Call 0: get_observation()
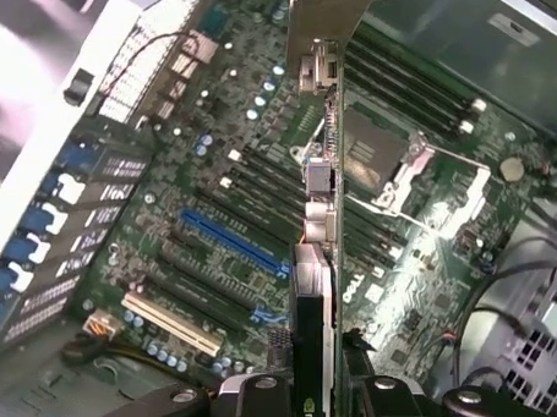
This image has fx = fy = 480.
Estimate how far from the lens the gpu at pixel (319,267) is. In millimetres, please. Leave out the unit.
139
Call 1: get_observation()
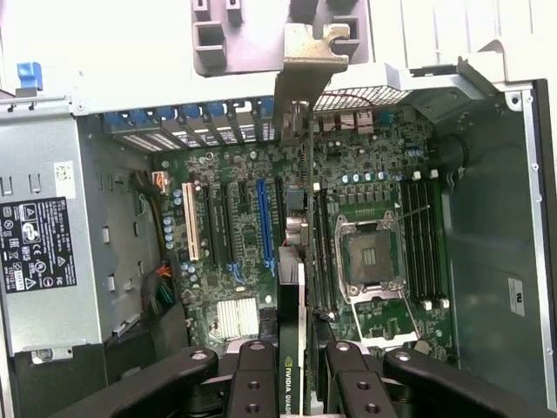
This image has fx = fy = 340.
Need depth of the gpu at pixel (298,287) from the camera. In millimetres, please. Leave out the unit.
129
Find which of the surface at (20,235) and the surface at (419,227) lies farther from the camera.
surface at (419,227)
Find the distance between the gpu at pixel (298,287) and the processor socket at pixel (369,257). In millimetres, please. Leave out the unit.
285
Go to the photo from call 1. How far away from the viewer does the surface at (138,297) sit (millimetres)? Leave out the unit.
319
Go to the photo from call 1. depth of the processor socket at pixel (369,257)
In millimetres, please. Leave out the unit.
395
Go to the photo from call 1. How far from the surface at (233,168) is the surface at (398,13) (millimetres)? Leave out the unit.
276
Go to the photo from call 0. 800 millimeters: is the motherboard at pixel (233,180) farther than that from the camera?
No
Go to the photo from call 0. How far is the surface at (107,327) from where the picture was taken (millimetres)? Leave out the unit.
376
